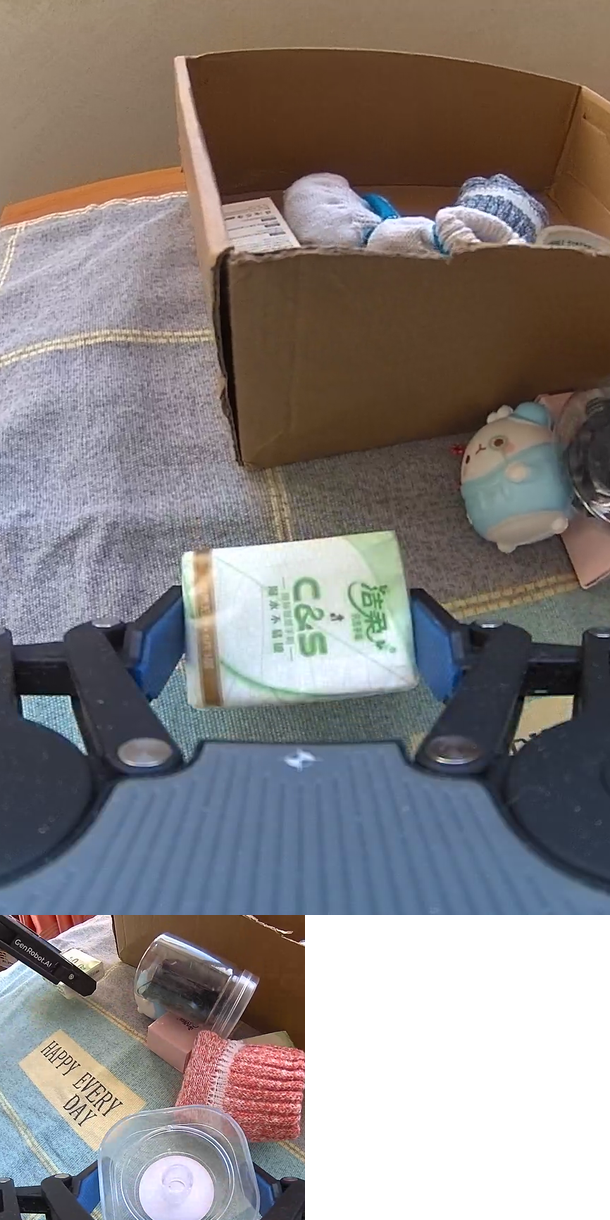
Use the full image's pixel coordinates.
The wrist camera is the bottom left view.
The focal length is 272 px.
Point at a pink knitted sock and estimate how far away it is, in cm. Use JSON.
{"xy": [245, 1084], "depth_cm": 15.3}
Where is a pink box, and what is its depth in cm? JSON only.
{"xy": [169, 1037], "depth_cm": 19.8}
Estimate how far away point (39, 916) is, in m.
0.785
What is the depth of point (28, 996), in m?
0.261
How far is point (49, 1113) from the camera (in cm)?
19.6
